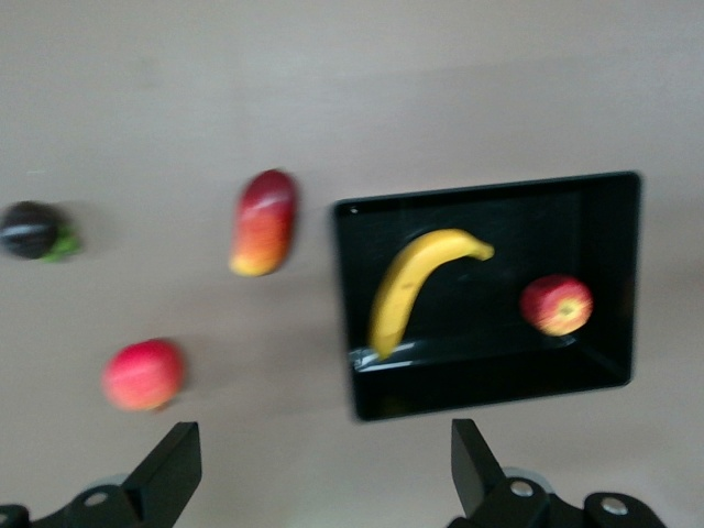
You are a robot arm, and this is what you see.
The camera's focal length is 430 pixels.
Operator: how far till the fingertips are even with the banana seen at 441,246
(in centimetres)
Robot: 33.3 centimetres.
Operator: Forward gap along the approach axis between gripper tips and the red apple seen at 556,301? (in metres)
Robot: 0.323 metres.
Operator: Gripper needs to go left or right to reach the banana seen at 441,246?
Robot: Right.
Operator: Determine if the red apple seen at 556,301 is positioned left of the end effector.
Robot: No.
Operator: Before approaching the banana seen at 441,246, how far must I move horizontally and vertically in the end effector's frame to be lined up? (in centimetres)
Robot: Right 10.9 centimetres, up 5.8 centimetres.
